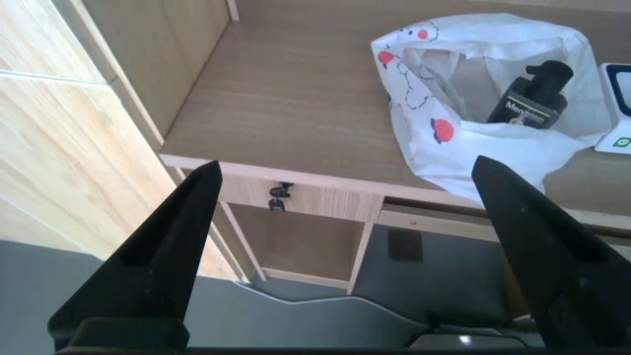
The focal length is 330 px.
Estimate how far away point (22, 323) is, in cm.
104.1
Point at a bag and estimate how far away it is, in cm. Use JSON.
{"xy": [452, 59], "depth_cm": 53.8}
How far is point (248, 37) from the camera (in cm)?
59.1
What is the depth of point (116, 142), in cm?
44.8
